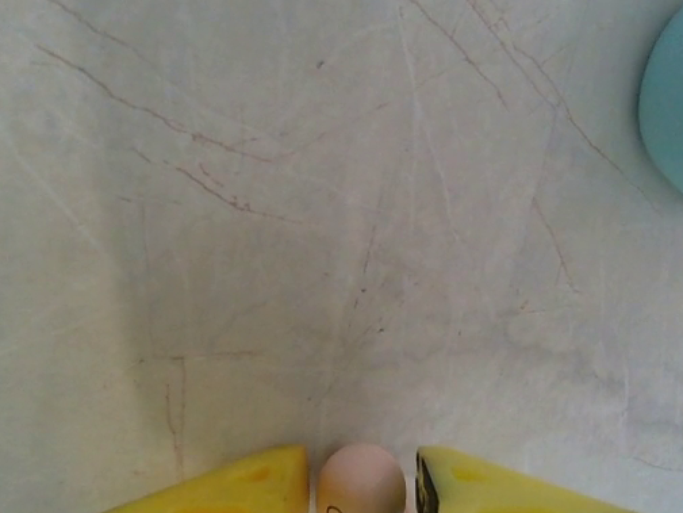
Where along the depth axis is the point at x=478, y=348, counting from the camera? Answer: 10.3 cm
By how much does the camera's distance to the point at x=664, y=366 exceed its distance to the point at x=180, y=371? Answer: 6.3 cm
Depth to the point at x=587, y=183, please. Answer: 10.3 cm
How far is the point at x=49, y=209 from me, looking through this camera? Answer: 6.3 cm
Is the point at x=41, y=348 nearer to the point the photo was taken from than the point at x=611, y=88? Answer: yes
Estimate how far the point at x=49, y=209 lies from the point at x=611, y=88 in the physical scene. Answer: 9.5 cm
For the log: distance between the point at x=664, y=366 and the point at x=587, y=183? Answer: 6.9 cm
